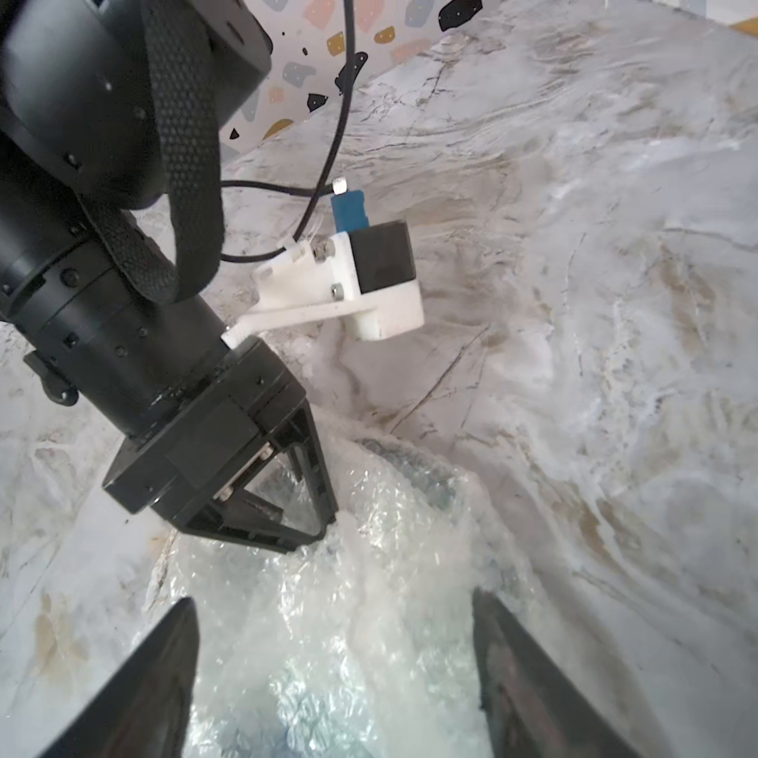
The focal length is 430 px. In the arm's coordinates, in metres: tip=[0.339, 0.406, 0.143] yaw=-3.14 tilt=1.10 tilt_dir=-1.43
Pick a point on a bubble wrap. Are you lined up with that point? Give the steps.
Bubble wrap: pixel (335, 656)
Where the gripper would land if lowered vertically: (398, 653)
Offset right in the picture ~ -0.026 m
Offset up in the picture ~ 0.000 m
Picture right, in the arm's axes = (cos(yaw), sin(yaw)) = (cos(-3.14), sin(-3.14)) = (-1.000, -0.002)
Picture up, in the arm's axes = (-sin(yaw), cos(yaw)) = (0.002, -1.000)
Move = offset right * picture right + offset up * picture up = -0.026 * (-1.000, -0.002) + 0.000 * (0.002, -1.000) = (0.026, 0.000) m
Goal = tip + move = (0.339, 0.406) + (0.026, 0.000) = (0.365, 0.406) m
Distance to move = sqrt(0.026**2 + 0.000**2) = 0.026 m
Lined up (within 0.02 m)? 0.026 >= 0.02, so no
